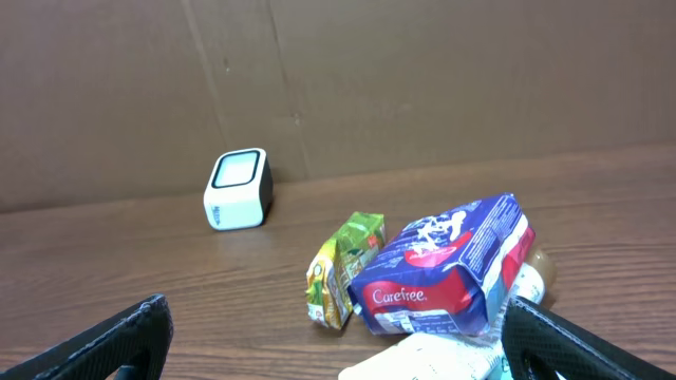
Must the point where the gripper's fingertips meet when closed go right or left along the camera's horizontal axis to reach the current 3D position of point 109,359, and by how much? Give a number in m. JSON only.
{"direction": "left", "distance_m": 0.047}

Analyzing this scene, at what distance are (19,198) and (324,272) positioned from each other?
2.963 ft

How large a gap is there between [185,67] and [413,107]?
403mm

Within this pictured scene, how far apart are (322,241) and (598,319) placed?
29.8cm

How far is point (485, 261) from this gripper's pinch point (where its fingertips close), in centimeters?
17.4

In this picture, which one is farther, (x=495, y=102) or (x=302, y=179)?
(x=302, y=179)

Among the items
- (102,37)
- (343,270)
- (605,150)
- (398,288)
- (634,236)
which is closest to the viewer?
(398,288)

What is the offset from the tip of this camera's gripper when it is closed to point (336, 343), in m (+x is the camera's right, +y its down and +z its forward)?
(0.002, 0.105, 0.213)

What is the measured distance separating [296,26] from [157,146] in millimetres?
368

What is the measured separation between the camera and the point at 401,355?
235 mm

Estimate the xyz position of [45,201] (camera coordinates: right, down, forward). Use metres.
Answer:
(-0.682, 0.030, 0.800)

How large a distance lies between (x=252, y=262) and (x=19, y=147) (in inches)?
26.76

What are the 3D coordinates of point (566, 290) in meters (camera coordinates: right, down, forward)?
(0.213, 0.094, 0.312)

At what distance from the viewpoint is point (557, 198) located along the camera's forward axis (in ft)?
1.466

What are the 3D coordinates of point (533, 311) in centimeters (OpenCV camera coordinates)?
(4.7, 2.9, 8.1)

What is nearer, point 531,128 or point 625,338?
point 625,338

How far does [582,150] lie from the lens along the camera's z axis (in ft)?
1.813

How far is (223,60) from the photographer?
0.585 m

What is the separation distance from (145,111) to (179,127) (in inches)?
2.79

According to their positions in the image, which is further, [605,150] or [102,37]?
[102,37]

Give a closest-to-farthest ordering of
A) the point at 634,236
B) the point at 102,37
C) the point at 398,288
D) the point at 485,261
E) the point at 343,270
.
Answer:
the point at 485,261 → the point at 398,288 → the point at 343,270 → the point at 634,236 → the point at 102,37

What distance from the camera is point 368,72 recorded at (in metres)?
0.555

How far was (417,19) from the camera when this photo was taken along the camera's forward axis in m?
0.510

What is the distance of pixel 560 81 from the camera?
51.5 cm

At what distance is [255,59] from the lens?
0.575 m

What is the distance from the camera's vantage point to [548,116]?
0.538 meters

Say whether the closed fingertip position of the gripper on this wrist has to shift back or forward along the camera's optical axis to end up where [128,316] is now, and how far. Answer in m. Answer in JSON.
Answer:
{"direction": "back", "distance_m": 0.017}
